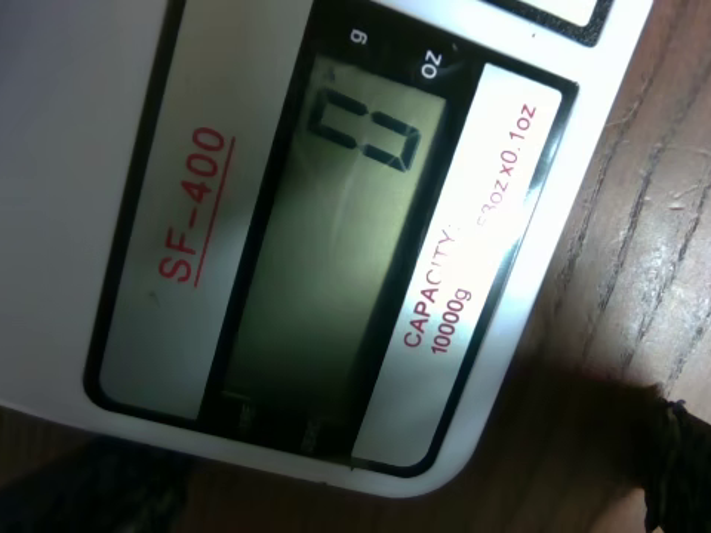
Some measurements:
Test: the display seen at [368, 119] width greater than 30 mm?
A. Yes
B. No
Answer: B
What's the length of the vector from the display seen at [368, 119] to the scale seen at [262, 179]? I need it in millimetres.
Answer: 18 mm
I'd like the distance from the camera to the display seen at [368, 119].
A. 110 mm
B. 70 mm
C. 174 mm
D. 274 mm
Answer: B
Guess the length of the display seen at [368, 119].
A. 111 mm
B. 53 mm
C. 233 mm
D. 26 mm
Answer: B
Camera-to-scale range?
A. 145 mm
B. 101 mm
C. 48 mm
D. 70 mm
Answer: D
